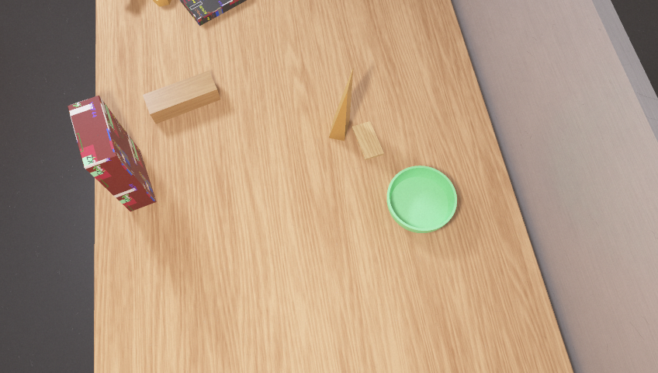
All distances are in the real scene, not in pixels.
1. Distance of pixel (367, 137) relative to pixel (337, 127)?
6 cm
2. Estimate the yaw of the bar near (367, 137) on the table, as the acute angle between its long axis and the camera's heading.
19°
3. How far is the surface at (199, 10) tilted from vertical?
90°
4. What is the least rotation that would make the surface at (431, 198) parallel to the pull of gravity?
90°
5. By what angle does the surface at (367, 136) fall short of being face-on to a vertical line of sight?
0°
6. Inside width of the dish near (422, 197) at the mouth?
10 cm
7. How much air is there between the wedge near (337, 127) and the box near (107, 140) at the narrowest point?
29 cm
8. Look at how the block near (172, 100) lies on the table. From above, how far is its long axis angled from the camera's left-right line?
24°
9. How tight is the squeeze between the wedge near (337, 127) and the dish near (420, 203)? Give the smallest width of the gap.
11 cm
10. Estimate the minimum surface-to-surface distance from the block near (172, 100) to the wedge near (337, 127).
20 cm
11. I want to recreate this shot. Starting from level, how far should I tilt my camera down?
67°
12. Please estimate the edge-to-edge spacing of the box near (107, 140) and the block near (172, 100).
5 cm
